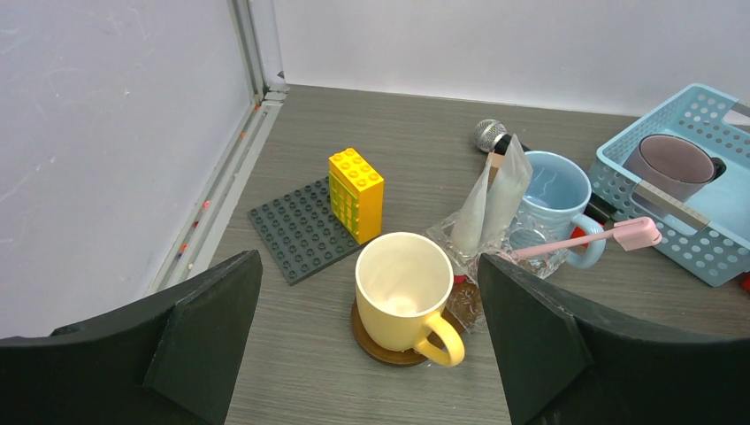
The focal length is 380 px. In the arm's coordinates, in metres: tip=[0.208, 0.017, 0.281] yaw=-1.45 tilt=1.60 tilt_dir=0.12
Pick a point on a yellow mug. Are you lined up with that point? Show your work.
Yellow mug: pixel (403, 287)
Spot straight below the gripper: below the picture
Gap right in the picture ~ 0.038 m
Gap up in the picture ~ 0.115 m
Picture right, in the arm's axes = (cos(yaw), sin(yaw)) = (cos(-1.45), sin(-1.45)) = (0.121, -0.993)
Picture up, in the arm's axes = (-sin(yaw), cos(yaw)) = (0.993, 0.121)
Move = gap right * picture right + gap up * picture up = 0.038 * (0.121, -0.993) + 0.115 * (0.993, 0.121) = (0.119, -0.024) m
Target = tip + move = (0.208, 0.017) + (0.119, -0.024) = (0.327, -0.007) m
Length of the move = sqrt(0.119**2 + (-0.024)**2) = 0.121 m
Lined up (within 0.02 m)? 0.121 >= 0.02, so no
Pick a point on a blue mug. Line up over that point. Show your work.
Blue mug: pixel (553, 190)
Spot straight below the gripper: below the picture
Gap right in the picture ~ 0.224 m
Gap up in the picture ~ 0.241 m
Picture right, in the arm's axes = (cos(yaw), sin(yaw)) = (cos(-1.45), sin(-1.45)) = (0.121, -0.993)
Picture up, in the arm's axes = (-sin(yaw), cos(yaw)) = (0.993, 0.121)
Move = gap right * picture right + gap up * picture up = 0.224 * (0.121, -0.993) + 0.241 * (0.993, 0.121) = (0.266, -0.193) m
Target = tip + move = (0.208, 0.017) + (0.266, -0.193) = (0.474, -0.176) m
Length of the move = sqrt(0.266**2 + (-0.193)**2) = 0.329 m
Lined up before moving (within 0.02 m)? 0.329 >= 0.02, so no
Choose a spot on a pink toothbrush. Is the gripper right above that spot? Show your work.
Pink toothbrush: pixel (636, 234)
Spot straight below the gripper: below the picture
Gap right in the picture ~ 0.206 m
Gap up in the picture ~ 0.096 m
Picture right, in the arm's axes = (cos(yaw), sin(yaw)) = (cos(-1.45), sin(-1.45)) = (0.121, -0.993)
Picture up, in the arm's axes = (-sin(yaw), cos(yaw)) = (0.993, 0.121)
Move = gap right * picture right + gap up * picture up = 0.206 * (0.121, -0.993) + 0.096 * (0.993, 0.121) = (0.120, -0.193) m
Target = tip + move = (0.208, 0.017) + (0.120, -0.193) = (0.328, -0.176) m
Length of the move = sqrt(0.120**2 + (-0.193)**2) = 0.227 m
Lined up (within 0.02 m)? 0.227 >= 0.02, so no
